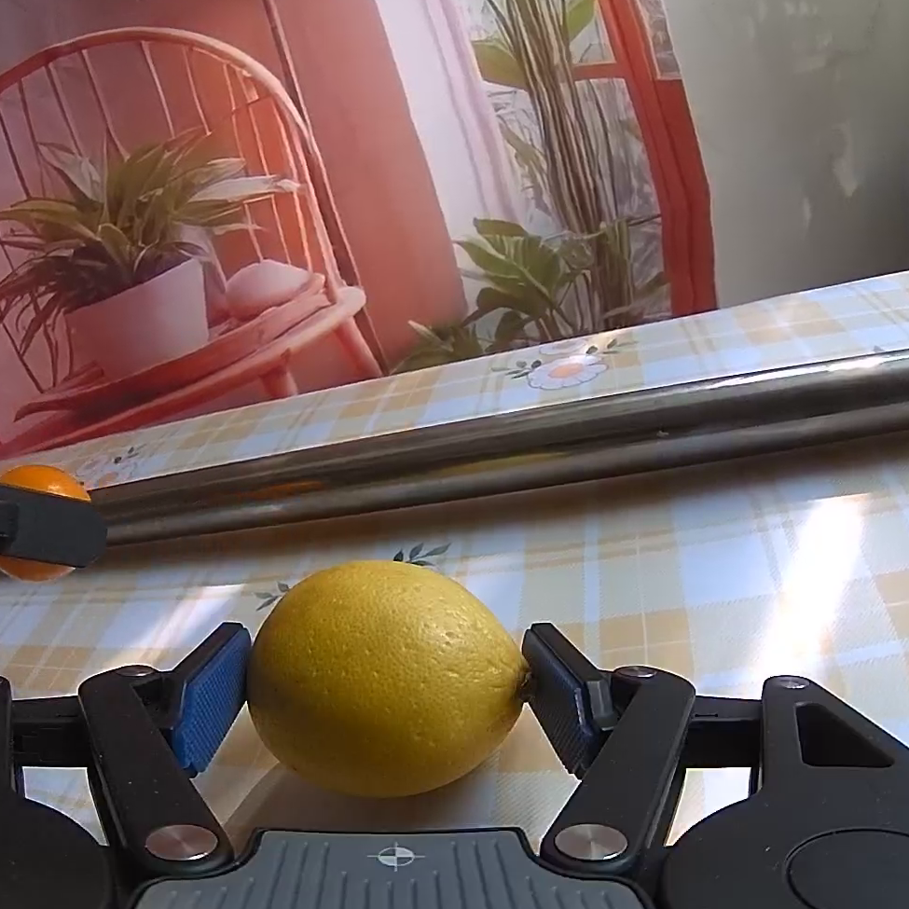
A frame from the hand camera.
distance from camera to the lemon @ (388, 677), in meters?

About 0.120 m

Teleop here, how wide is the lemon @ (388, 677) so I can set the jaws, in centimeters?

About 5.1 cm

